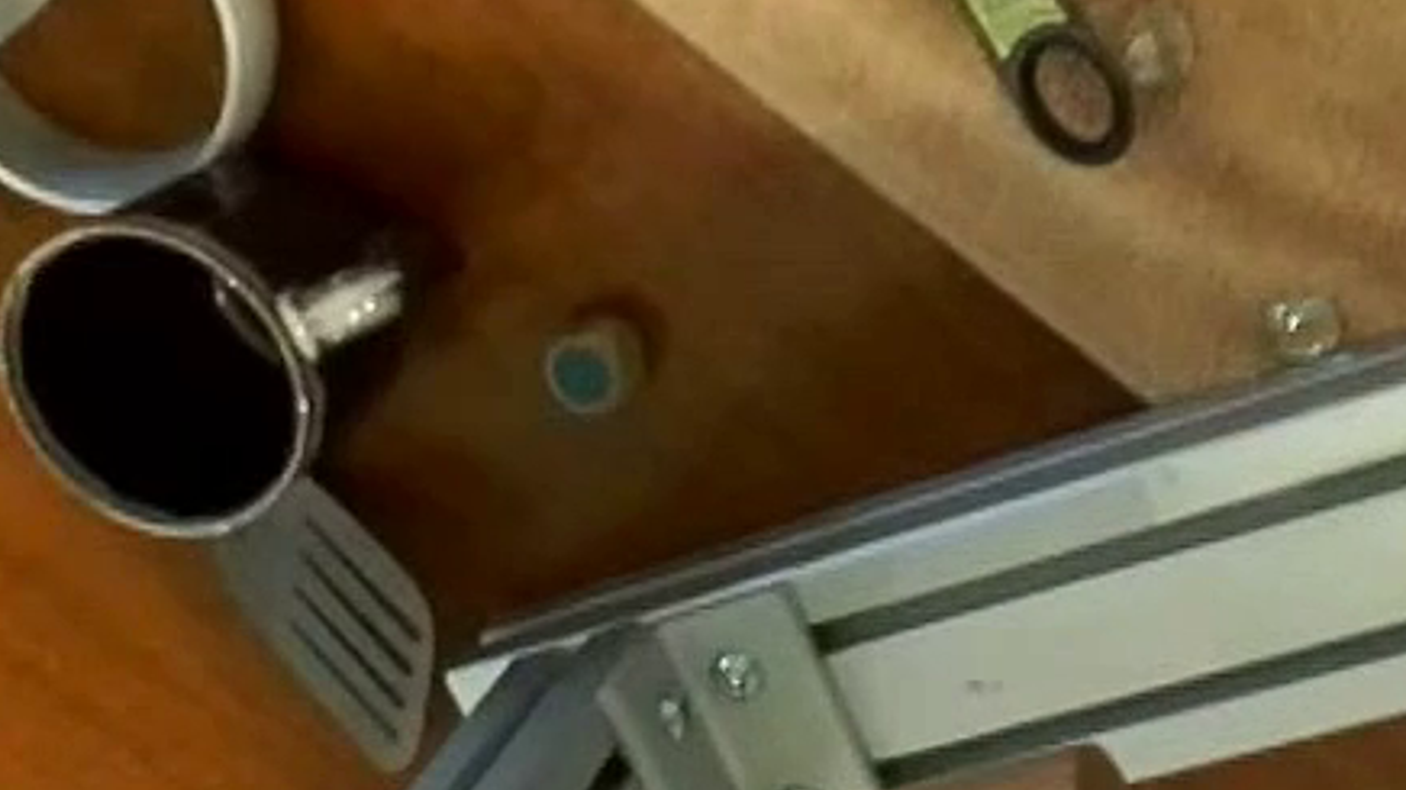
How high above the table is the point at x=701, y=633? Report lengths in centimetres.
4.3 centimeters.
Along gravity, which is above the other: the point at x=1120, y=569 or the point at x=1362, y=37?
The point at x=1120, y=569.
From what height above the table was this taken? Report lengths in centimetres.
54.5 centimeters.
